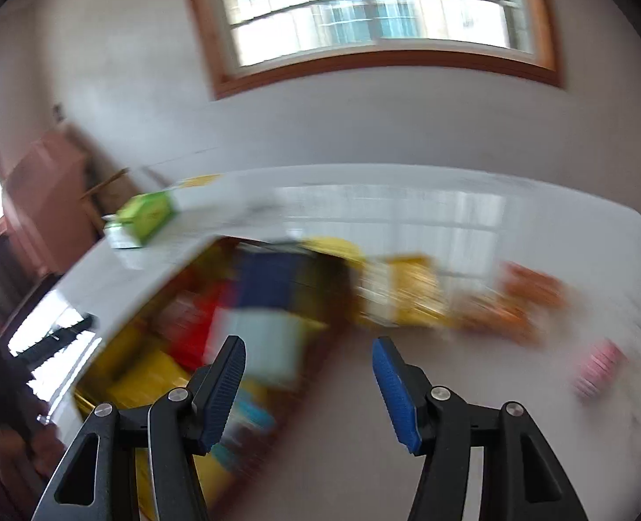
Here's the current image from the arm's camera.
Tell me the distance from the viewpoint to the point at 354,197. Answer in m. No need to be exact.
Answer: ~0.42 m.
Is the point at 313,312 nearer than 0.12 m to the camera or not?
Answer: No.
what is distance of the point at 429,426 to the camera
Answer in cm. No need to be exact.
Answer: ~6 cm.
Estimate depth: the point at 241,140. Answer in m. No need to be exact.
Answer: ~1.16 m.
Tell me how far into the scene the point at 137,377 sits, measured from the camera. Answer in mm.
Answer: ~182 mm.
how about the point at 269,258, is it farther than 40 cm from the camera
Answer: No.
